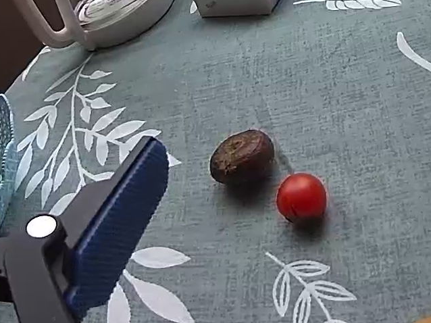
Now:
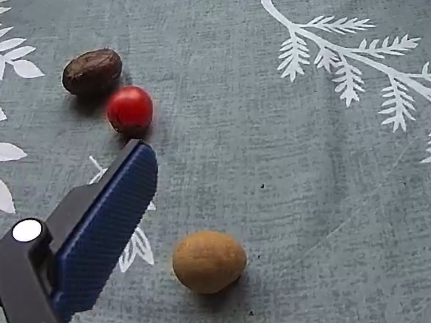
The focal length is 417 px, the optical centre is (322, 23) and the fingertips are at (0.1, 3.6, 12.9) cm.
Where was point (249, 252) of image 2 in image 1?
out of view
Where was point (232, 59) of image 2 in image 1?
[390, 119]
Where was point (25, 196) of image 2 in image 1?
[202, 305]
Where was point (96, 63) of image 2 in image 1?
[248, 151]
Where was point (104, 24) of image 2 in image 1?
[232, 95]
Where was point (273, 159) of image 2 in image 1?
out of view
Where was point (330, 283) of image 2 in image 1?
out of view
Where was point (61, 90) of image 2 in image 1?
[208, 179]
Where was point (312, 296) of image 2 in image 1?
out of view
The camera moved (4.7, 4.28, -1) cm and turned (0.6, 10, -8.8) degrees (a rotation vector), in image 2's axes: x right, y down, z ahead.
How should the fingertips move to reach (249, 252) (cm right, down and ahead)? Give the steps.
Same point in image 1: out of view, so can't triangulate
Depth by eye ≈ 15.7 cm
Right of the camera ≈ -3.1 cm
Down from the camera ≈ 9.8 cm
From the fingertips = (right, down, depth) − fingertips = (-3.1, 9.8, 15.7) − (0.1, 3.6, 12.9) = (-3.2, 6.2, 2.8) cm
Would closing now pinch that exact spot? no
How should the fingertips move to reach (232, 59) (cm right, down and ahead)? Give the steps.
Same point in image 1: (390, 119)
Lens distortion: small
Corrected for the turn = (390, 119) rotated by (-0.6, -10, 8.8) degrees = (301, 126)
Shift in x = 301 − 232 = 69 px
Pixels from centre = 301 − 322 = -21 px
Depth = (focal length × move right − pixels from centre × move ahead) / shift = (417 × 4.7 − (-21) × (-1)) / 69 = (1959.9 − 21) / 69 = 1938.9 / 69 = 28.1 cm
Right of the camera = (x − centre x) × depth / focal length = (232 − 322) × 28.1 / 417 = -6.1 cm
Down from the camera = (y − centre y) × depth / focal length = (59 − 23) × 28.1 / 417 = 2.4 cm
From the fingertips = (right, down, depth) − fingertips = (-6.1, 2.4, 28.1) − (0.1, 3.6, 12.9) = (-6.2, -1.2, 15.2) cm
Would closing now pinch that exact spot? no
